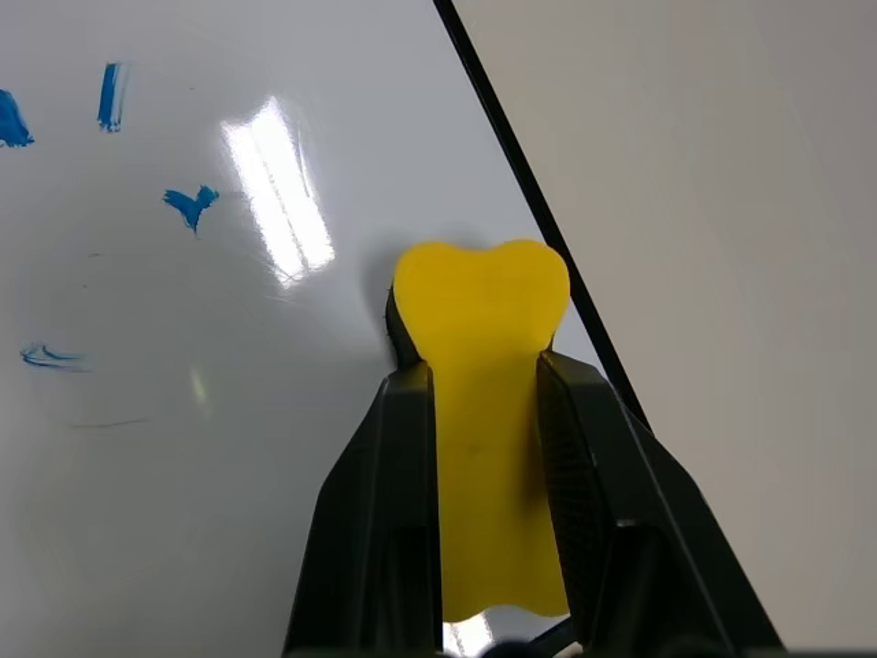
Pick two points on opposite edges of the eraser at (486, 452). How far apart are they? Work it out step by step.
Real size ~ 6.3 cm
Edge pixels: (480, 249), (491, 606)
Apparent size = sqrt((491 - 480)**2 + (606 - 249)**2) = 357 px
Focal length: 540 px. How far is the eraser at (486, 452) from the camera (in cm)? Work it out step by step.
Depth = focal length * real size / apparent size = 540 * 6.3 / 357 = 9.5 cm
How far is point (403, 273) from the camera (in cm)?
10.1
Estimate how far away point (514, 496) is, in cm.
9.3
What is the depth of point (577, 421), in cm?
7.4
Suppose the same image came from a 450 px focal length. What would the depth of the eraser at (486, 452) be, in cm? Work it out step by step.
Depth = focal length * real size / apparent size = 450 * 6.3 / 357 = 7.9 cm
